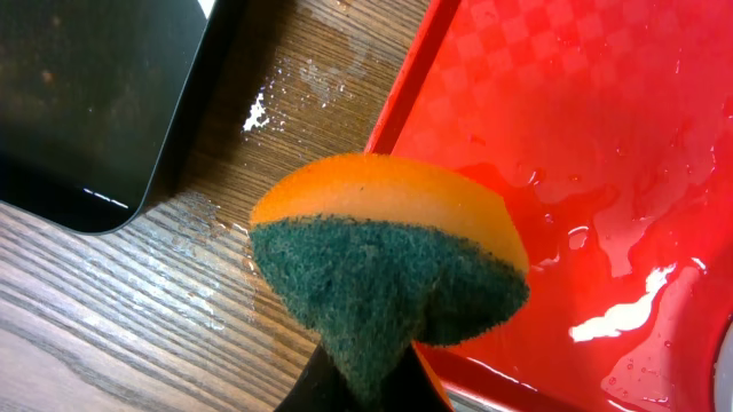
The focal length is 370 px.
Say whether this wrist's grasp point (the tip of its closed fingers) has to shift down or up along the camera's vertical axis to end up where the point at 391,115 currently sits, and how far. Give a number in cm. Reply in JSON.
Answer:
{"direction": "up", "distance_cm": 8.0}

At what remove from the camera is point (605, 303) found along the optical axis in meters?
0.208

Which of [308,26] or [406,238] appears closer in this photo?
[406,238]

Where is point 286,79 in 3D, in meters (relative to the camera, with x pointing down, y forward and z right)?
(-0.066, 0.192, -0.041)

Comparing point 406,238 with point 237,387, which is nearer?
point 406,238

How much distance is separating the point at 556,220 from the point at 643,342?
0.091m

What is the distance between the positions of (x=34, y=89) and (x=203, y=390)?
0.183 meters

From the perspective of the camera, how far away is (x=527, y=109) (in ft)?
0.639

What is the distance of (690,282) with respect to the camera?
0.207 metres

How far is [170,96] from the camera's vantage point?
18.9 cm

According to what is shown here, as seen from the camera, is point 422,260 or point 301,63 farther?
point 301,63

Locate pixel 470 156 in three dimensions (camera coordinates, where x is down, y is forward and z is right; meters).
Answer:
(-0.027, 0.197, 0.055)

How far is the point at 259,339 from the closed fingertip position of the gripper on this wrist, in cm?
13.4

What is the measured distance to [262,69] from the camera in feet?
0.629

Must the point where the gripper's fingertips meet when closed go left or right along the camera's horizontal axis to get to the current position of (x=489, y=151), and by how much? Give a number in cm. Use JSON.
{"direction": "right", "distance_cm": 6.6}

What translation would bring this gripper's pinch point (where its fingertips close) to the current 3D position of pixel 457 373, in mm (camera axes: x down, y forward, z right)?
(60, 112, 52)

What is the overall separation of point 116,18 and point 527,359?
0.936 ft

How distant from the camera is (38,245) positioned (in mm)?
201

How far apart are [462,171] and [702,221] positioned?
138 mm

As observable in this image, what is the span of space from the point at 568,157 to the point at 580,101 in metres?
0.030

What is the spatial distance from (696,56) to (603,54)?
1.95 inches

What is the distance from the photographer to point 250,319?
20.7 centimetres

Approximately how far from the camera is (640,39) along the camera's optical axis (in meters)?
0.191

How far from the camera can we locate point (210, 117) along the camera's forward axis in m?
0.194

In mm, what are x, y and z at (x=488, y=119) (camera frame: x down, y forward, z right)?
(-46, 195, 64)
